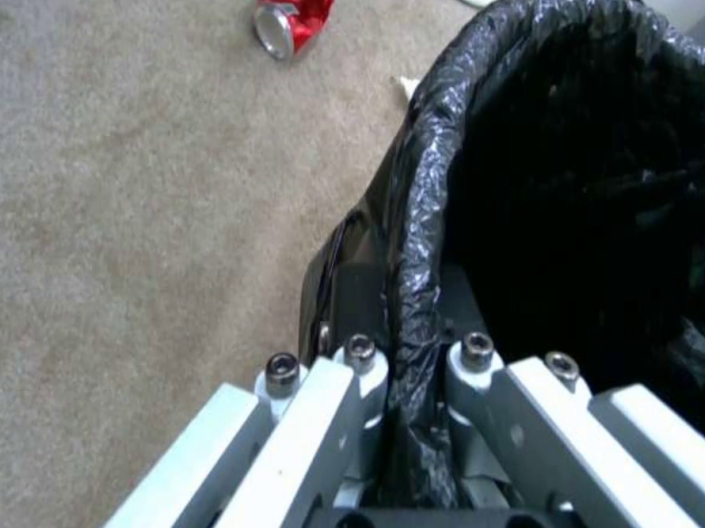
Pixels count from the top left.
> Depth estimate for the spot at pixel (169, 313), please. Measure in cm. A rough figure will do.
Maybe 35 centimetres.
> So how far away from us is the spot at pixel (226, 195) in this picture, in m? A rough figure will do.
Maybe 0.41 metres.
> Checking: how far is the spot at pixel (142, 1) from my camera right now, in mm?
424 millimetres, roughly.
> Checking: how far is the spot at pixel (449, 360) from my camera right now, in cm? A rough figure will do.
About 9 centimetres.
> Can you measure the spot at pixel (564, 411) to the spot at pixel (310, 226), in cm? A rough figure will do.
That's roughly 39 centimetres.
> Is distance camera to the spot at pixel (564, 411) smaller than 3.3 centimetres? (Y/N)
N.
